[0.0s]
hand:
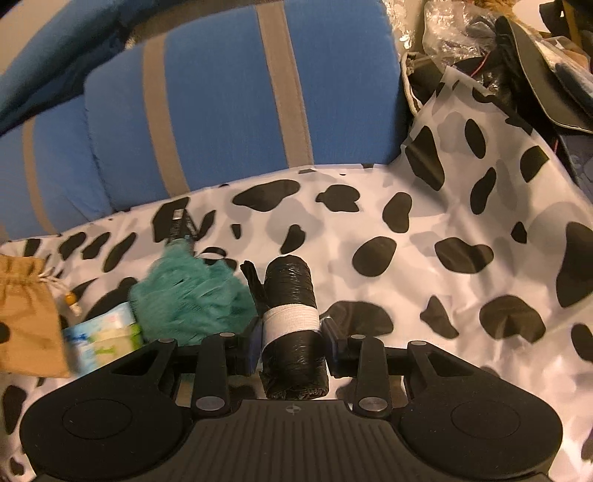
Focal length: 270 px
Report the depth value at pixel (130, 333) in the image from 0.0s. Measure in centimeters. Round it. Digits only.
25
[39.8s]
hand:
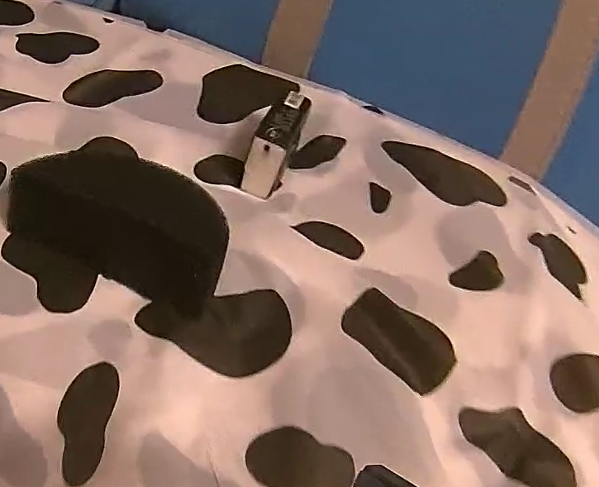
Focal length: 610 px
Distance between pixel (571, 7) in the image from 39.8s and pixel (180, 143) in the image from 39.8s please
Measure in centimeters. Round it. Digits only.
35
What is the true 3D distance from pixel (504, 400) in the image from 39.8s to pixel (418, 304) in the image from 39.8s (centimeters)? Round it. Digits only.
8
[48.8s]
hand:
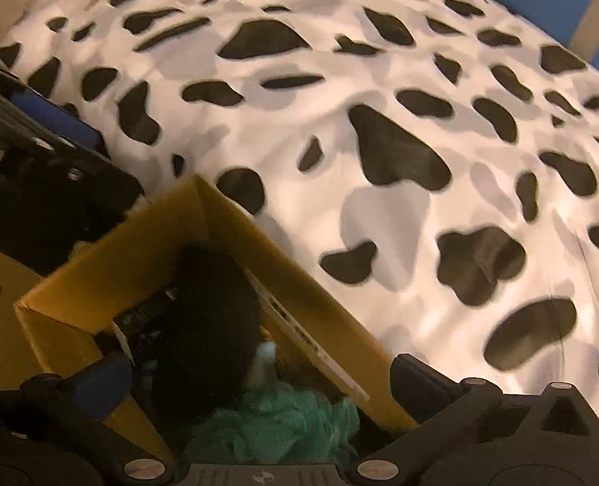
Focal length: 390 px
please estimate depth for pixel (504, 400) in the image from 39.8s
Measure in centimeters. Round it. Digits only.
34
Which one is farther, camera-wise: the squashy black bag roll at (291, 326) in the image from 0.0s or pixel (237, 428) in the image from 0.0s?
squashy black bag roll at (291, 326) in the image from 0.0s
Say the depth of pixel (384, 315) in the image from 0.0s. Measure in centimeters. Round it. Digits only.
26
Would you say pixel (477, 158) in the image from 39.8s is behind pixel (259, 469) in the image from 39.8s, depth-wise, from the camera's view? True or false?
True.
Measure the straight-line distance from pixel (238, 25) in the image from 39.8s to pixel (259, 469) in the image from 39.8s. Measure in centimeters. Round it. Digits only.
41
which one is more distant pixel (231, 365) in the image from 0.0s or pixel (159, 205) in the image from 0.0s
pixel (159, 205) in the image from 0.0s
